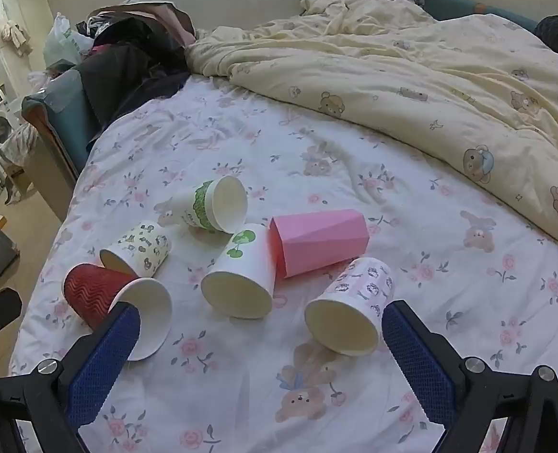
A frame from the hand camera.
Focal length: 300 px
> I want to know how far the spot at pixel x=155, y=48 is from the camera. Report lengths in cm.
~95.6 cm.
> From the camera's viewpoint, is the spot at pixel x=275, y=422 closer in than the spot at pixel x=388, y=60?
Yes.
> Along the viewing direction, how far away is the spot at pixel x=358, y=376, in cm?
~23.3 cm.
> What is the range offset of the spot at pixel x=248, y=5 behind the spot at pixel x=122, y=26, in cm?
~38.3 cm.
